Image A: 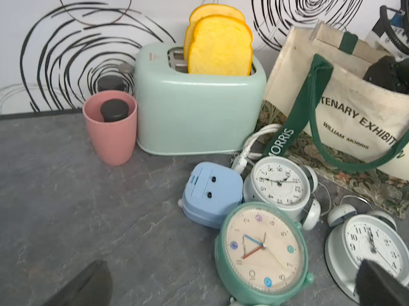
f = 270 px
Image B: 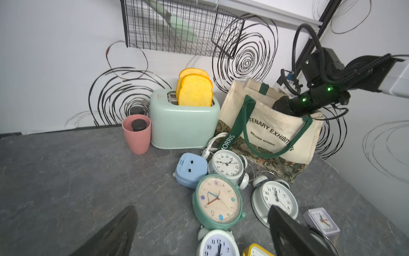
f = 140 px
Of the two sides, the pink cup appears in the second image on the left.
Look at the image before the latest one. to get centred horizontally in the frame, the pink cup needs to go right.
